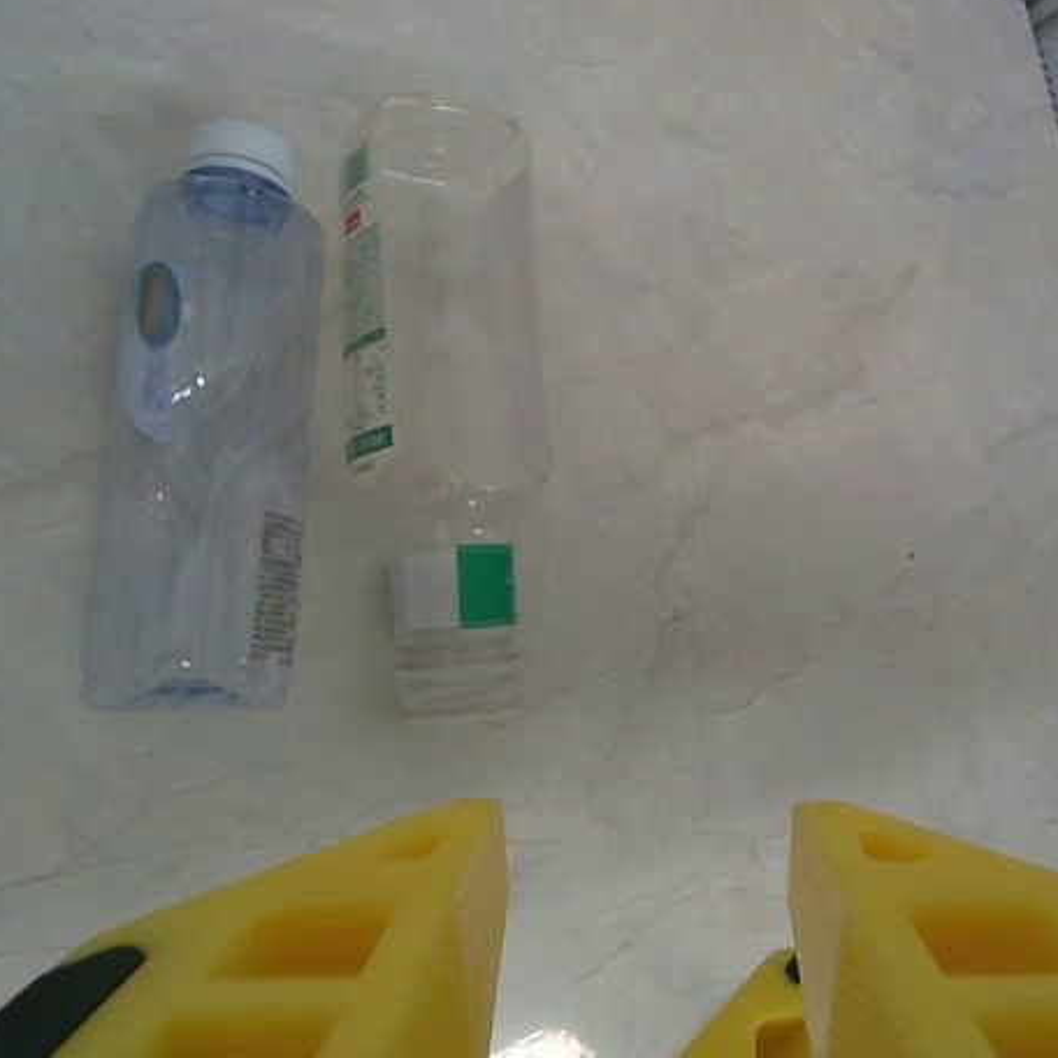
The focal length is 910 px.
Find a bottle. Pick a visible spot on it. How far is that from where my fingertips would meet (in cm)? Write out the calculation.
Where the fingertips would meet: at (648, 848), depth ≈ 9.3 cm
Bottle: at (193, 611), depth ≈ 23.8 cm
Ahead = object depth - fingertip depth = 23.8 - 9.3 = 14.5 cm
Right of the fingertips ≈ -11.8 cm
Down from the fingertips ≈ -0.7 cm
Straight-line distance = sqrt(ahead^2 + right^2 + down^2) = sqrt(14.5^2 + (-11.8)^2 + (-0.7)^2) = 18.7 cm
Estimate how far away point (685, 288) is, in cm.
44.1
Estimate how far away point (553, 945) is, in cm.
33.3
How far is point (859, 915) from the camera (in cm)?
6.8
